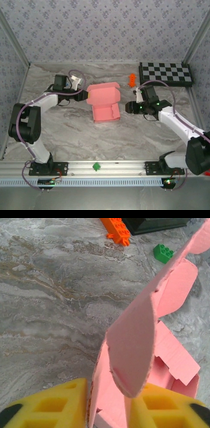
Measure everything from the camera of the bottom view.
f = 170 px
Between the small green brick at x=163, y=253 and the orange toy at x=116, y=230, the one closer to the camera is the orange toy.
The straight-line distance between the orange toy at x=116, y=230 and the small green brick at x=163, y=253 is 0.134 m.
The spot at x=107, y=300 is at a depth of 0.274 m.
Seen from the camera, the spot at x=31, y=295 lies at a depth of 0.208 m.
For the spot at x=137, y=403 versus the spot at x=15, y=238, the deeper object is the spot at x=15, y=238.
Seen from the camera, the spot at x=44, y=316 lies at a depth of 0.208 m.
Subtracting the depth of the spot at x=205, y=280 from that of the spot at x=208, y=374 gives -0.171 m.
